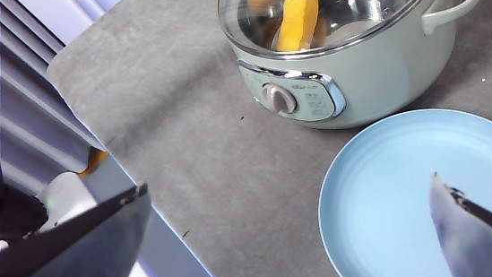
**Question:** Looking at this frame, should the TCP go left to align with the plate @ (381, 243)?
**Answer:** No

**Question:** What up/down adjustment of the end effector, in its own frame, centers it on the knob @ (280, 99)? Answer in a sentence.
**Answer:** The TCP, moving up or down in the tool frame to center on the knob @ (280, 99), needs to go 0.057 meters down.

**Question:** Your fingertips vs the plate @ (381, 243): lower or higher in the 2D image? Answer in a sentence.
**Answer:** The fingertips are higher in the 2D image.

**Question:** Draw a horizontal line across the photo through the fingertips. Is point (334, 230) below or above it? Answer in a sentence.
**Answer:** Point (334, 230) appears below the fingertips in the photo.

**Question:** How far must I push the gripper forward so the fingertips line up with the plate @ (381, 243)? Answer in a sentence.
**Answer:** Projected onto the approach axis, the distance from the fingertips to the plate @ (381, 243) comes to 0.186 meters.

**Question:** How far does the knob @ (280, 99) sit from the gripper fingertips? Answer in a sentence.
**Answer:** The distance from the fingertips to the knob @ (280, 99) is 0.272 meters.

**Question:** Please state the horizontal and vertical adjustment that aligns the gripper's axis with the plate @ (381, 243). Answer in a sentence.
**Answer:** To line the gripper up with the plate @ (381, 243) in its own frame, it should move 0.080 meters right and 0.169 meters down.

